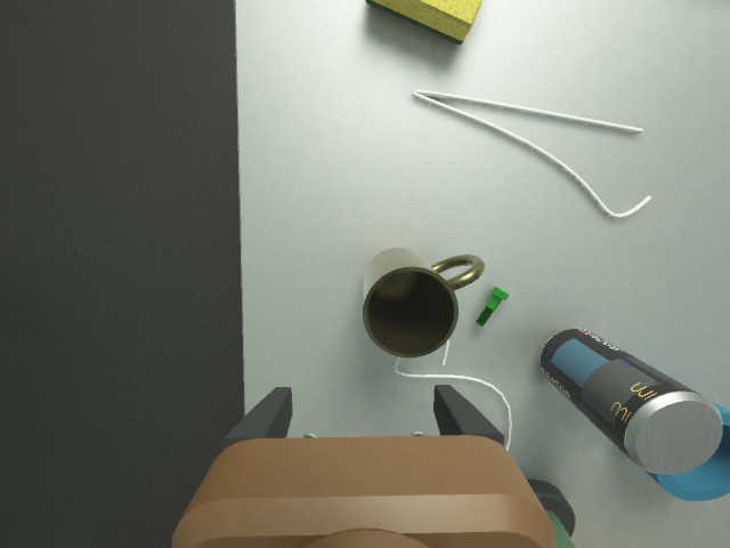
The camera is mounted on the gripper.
Determine the distance from the bolt near x=492, y=305 to the can near x=633, y=403. Give it in millimetres.

About 125 millimeters apart.

Guess how far the can near x=633, y=403 is from the lens. Give it in millimetres.

I'd say 225 millimeters.

Quick one: depth of point x=0, y=500? Give it in millimetres.

I'd say 1190 millimeters.

The bolt near x=492, y=305 — depth? Give it in millimetres.

I'd estimate 314 millimeters.

